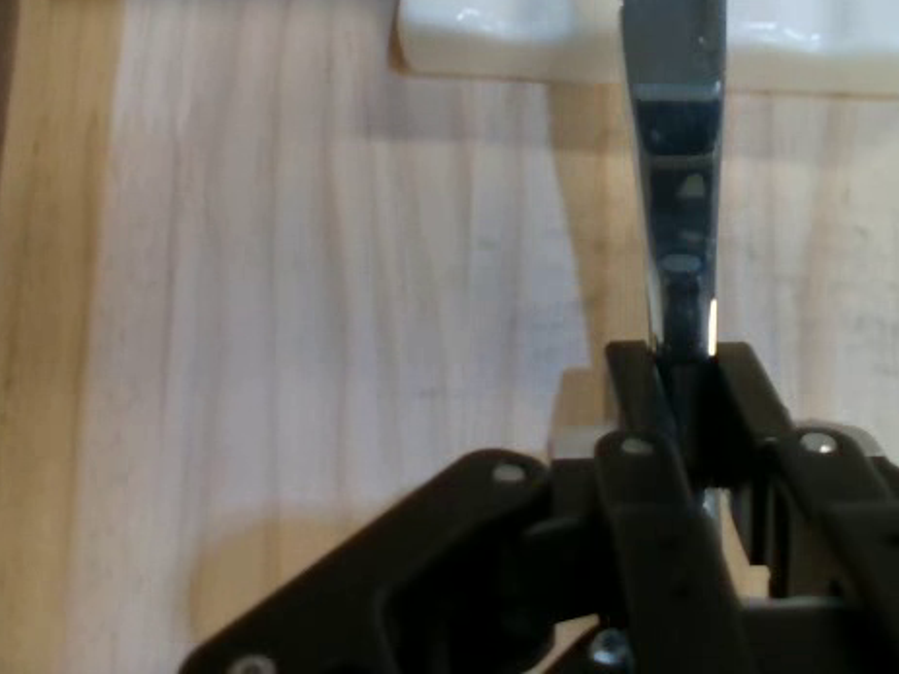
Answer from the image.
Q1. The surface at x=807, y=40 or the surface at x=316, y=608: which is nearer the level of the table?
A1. The surface at x=807, y=40.

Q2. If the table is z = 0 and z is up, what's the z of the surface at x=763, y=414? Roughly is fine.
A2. 8 centimetres.

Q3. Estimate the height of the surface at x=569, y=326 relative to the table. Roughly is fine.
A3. 0 centimetres.

